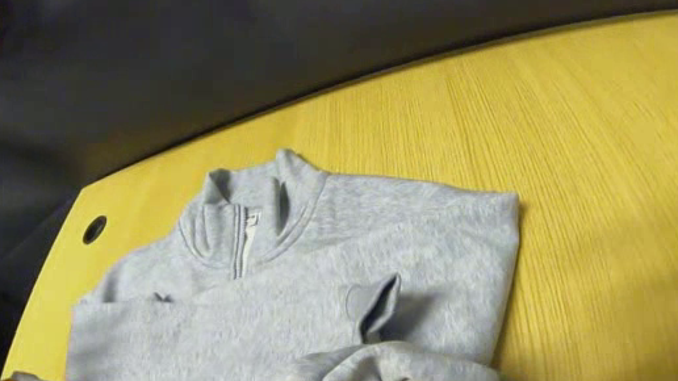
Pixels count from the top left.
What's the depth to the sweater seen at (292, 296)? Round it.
The camera is 31 cm from the sweater seen at (292, 296).
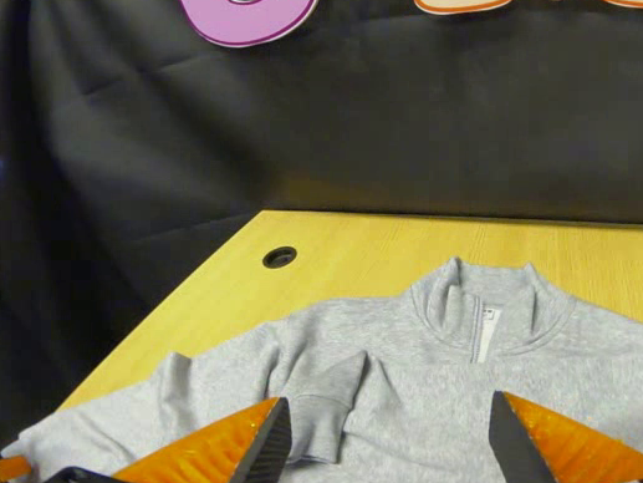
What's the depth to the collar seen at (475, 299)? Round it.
The camera is 43 cm from the collar seen at (475, 299).
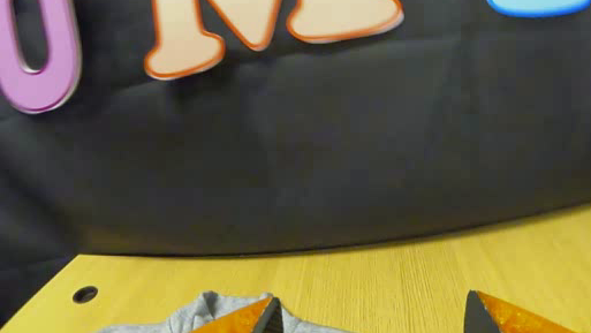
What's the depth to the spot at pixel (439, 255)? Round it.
The camera is 47 cm from the spot at pixel (439, 255).
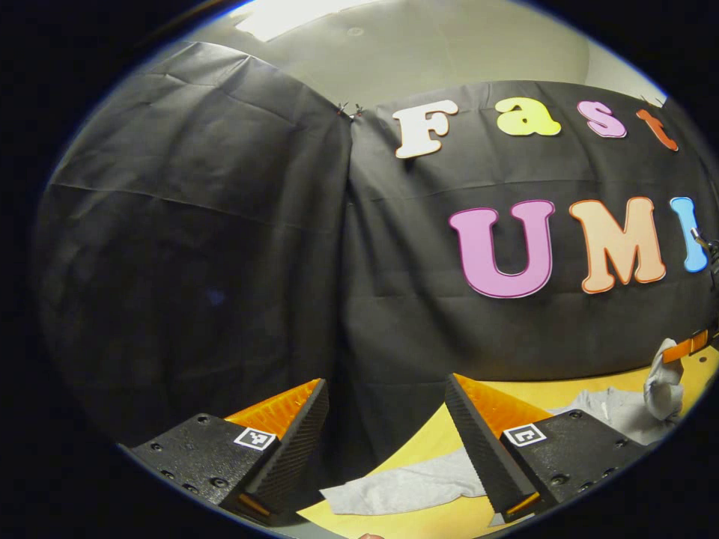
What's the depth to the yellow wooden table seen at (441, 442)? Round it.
The camera is 37 cm from the yellow wooden table seen at (441, 442).
